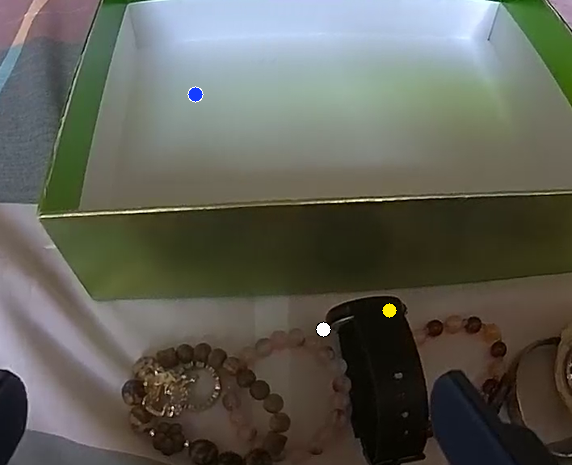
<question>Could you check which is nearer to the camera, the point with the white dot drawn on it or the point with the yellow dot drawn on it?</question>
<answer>point with the yellow dot drawn on it</answer>
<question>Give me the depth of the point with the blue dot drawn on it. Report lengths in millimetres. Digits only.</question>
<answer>301</answer>
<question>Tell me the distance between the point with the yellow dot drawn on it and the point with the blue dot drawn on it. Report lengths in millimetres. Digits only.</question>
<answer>189</answer>
